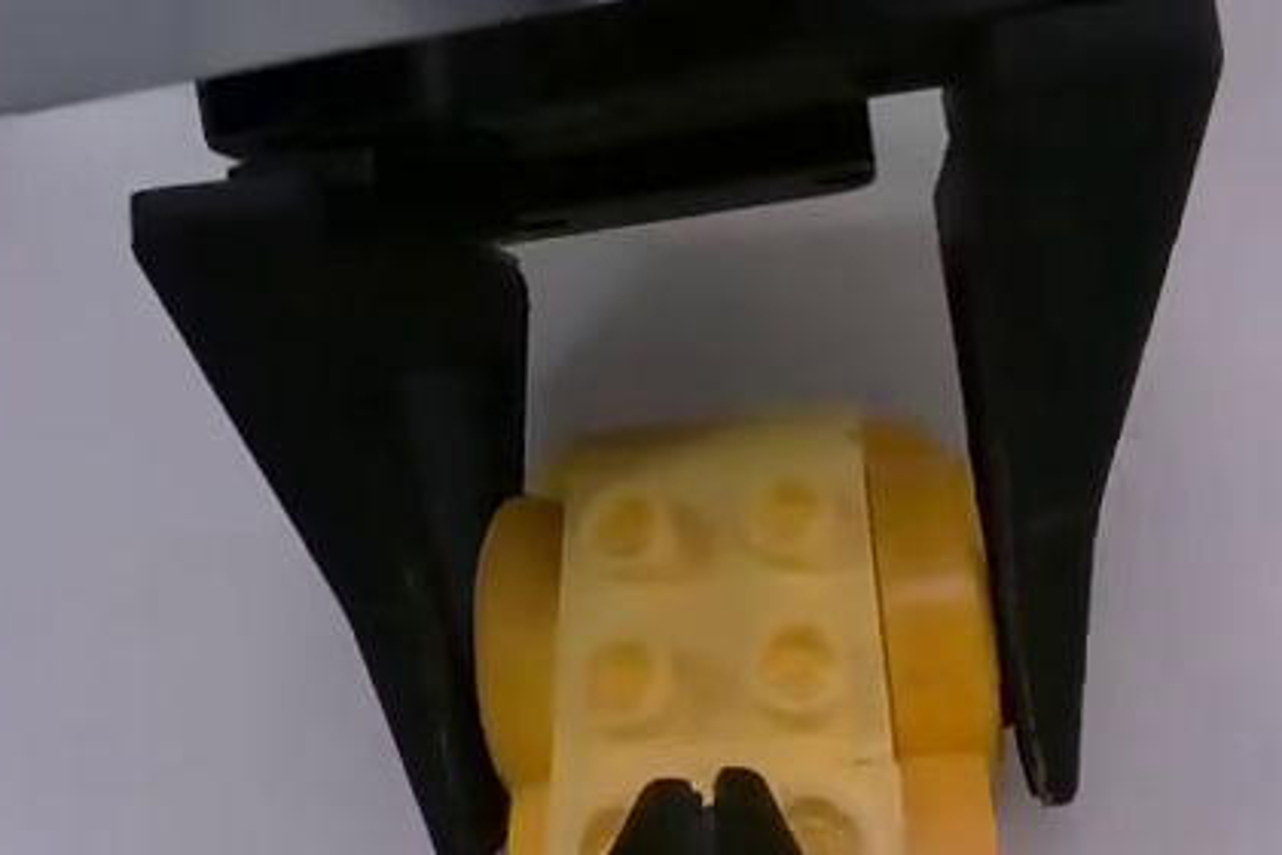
Question: Longest side of the rounded yellow block located at (517, 596) — how long, in meters?
Answer: approximately 0.03 meters

Question: Tell me the distance from the viewpoint to the rounded yellow block located at (517, 596). Measure in meters.
Answer: approximately 0.12 meters

